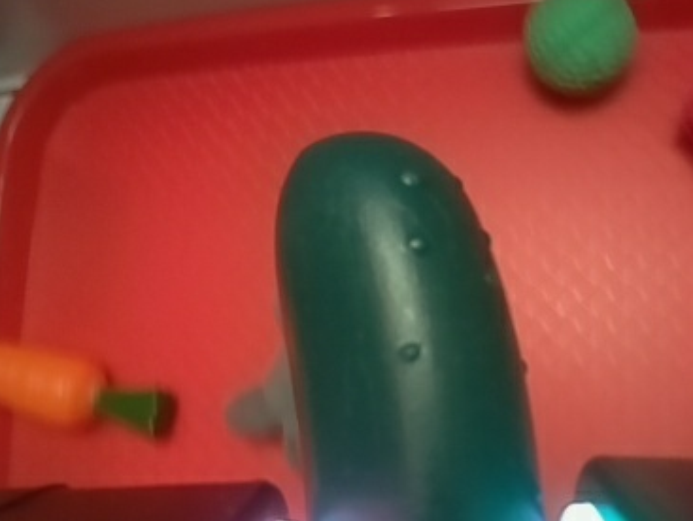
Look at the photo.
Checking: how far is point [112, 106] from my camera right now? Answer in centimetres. About 29.8 centimetres from the camera.
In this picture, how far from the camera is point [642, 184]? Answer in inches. It's 8.7 inches away.
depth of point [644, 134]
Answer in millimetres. 223 millimetres from the camera.
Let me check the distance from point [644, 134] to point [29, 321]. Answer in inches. They're about 10.8 inches apart.
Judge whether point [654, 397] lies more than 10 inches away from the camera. No
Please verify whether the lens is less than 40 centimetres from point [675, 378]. Yes
